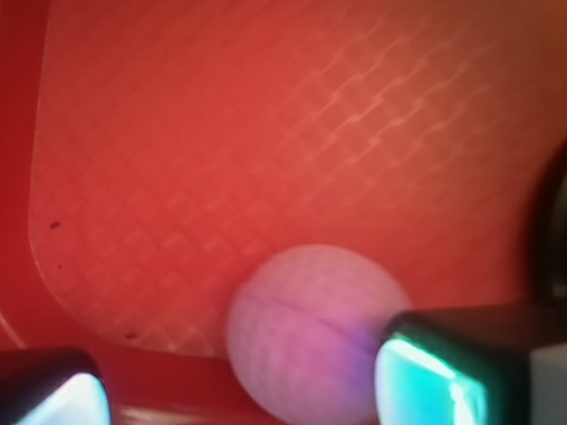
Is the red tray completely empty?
No, there is a pale round ball in it.
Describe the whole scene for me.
A red tray with a woven-looking textured base fills most of the view, and a pale pinkish ball with a dimpled surface rests near its lower edge. Dark gripper fingers with shiny, pale blue-green tips reach in from the bottom corners. Part of a dark rounded object shows at the right edge, and a few small dark specks lie on the left side of the tray.
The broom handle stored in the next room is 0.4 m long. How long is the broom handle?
0.4 m
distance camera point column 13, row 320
I'd say 8.6 centimetres.
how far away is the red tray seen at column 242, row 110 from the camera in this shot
I'd estimate 9.9 centimetres.
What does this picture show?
It shows a close view of a pale, dimpled ball in a red textured tray, with the gripper's fingers at the bottom corners.
